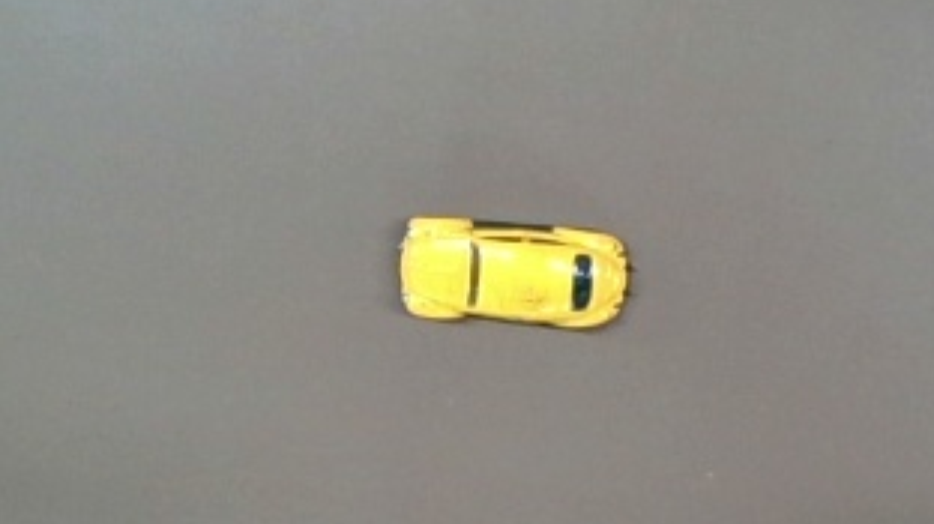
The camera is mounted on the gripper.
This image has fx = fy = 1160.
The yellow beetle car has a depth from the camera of 54 cm.
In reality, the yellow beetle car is 4 cm wide.
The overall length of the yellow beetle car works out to 11 cm.
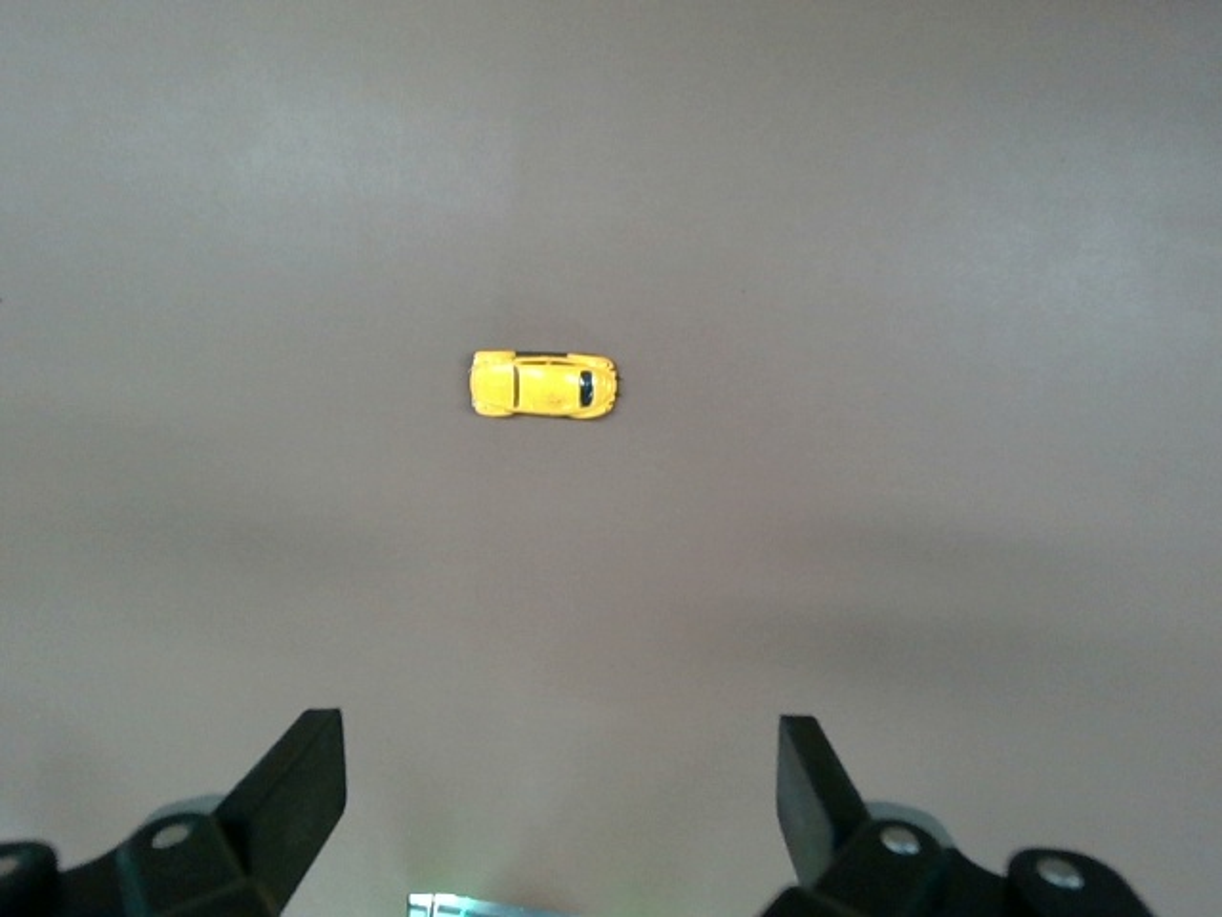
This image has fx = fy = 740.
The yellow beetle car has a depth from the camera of 53 cm.
